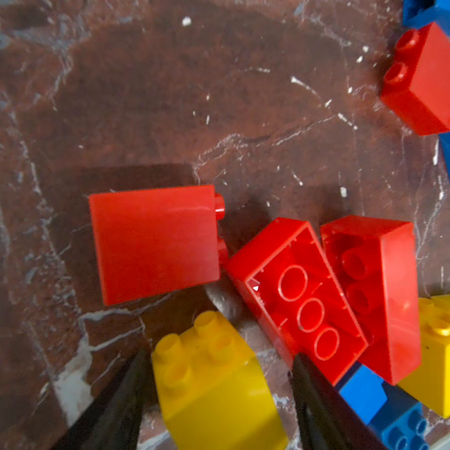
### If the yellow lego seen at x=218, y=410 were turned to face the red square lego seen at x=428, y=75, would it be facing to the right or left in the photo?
right

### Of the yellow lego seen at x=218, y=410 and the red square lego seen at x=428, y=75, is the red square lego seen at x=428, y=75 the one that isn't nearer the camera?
yes

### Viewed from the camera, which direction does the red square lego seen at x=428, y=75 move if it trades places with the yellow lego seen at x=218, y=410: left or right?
left

